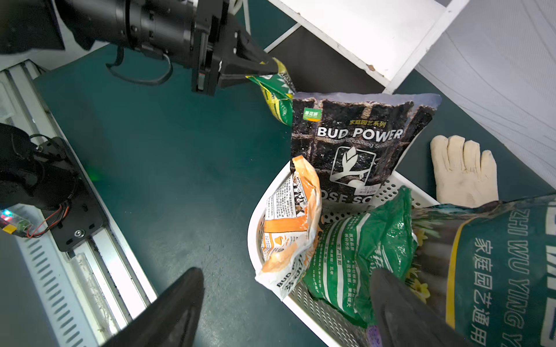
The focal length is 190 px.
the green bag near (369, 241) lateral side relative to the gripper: Right.
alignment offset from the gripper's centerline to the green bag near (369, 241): 0.091 meters right and 0.070 meters down.
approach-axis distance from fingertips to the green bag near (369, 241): 0.093 meters.
